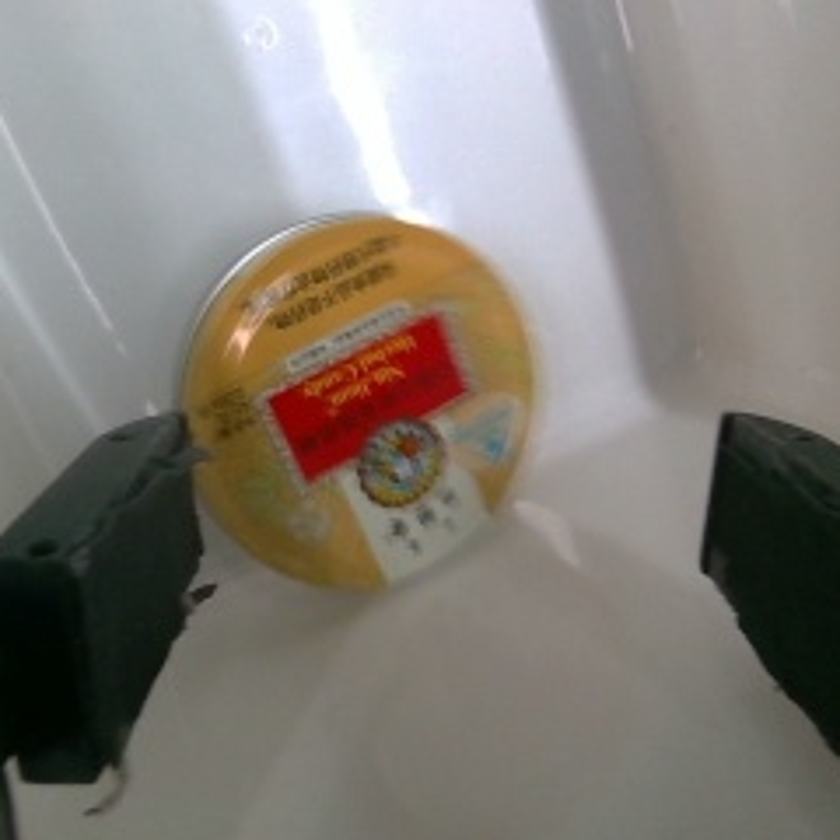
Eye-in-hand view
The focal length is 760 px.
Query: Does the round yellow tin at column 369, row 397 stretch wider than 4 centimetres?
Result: Yes.
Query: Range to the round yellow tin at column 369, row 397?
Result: Approx. 0.163 metres.
